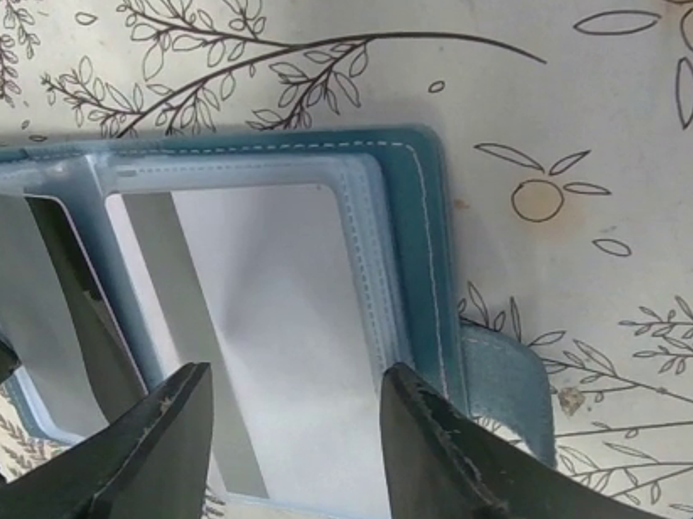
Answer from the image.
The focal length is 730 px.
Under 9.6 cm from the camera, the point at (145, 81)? no
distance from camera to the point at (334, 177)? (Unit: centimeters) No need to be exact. 14 cm
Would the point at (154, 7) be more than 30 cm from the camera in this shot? no
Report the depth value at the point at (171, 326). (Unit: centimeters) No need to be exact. 18 cm
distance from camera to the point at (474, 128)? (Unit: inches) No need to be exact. 5 in
